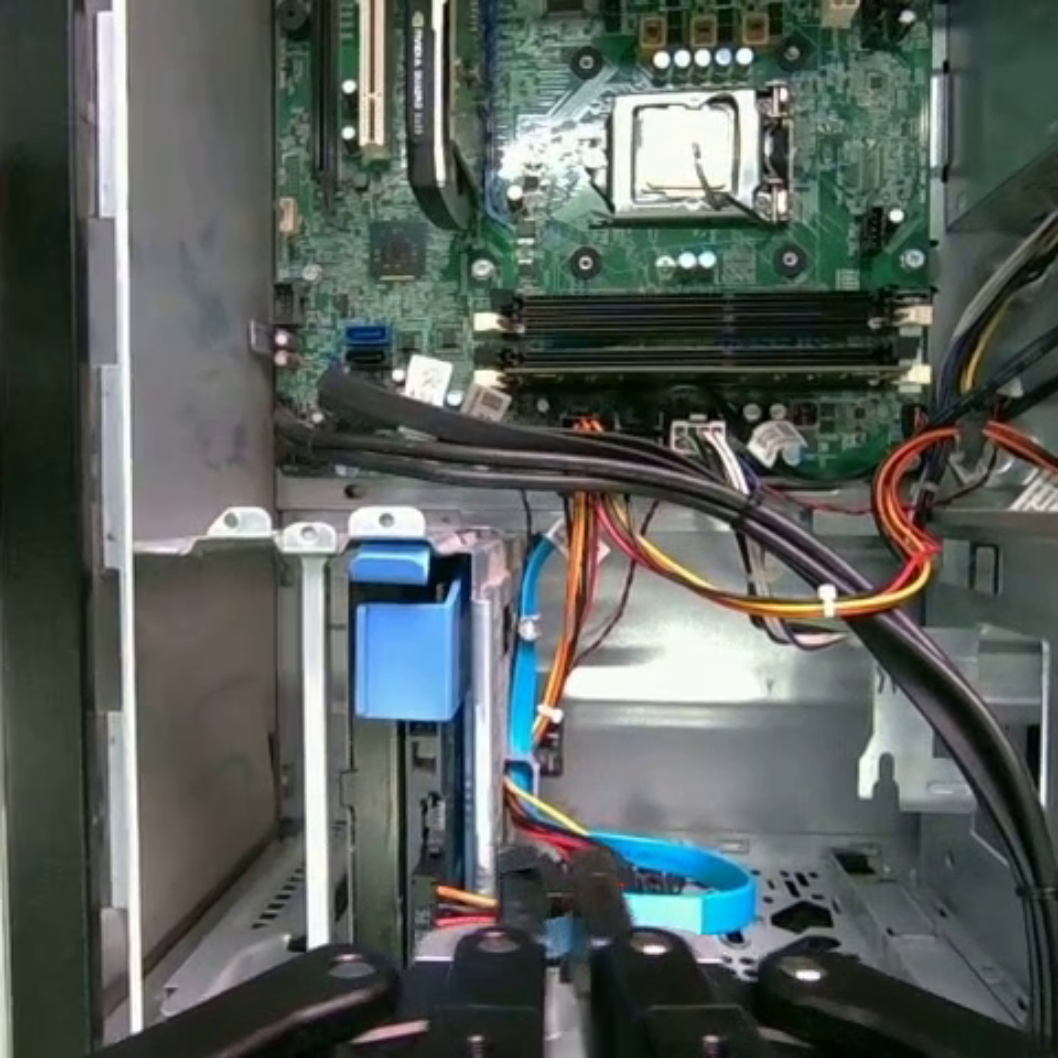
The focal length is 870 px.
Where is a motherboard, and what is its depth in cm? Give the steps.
Pixel: (627, 214)
Endpoints: (276, 238), (929, 238)
Apparent size = 929 − 276 = 653 px
Physical size ≈ 24.3 cm
Distance from the camera = focal length × physical size / apparent size = 870 × 24.3 / 653 = 32.4 cm
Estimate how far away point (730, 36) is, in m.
0.32
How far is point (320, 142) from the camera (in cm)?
32.6
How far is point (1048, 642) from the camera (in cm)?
23.3
